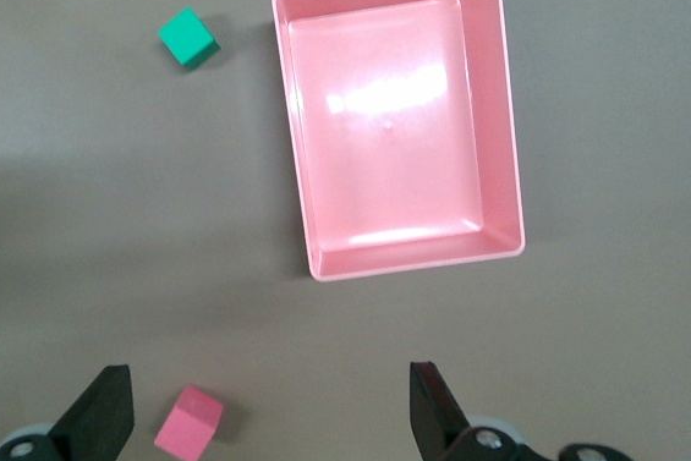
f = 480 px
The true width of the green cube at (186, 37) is 0.049 m.
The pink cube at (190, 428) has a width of 0.061 m.
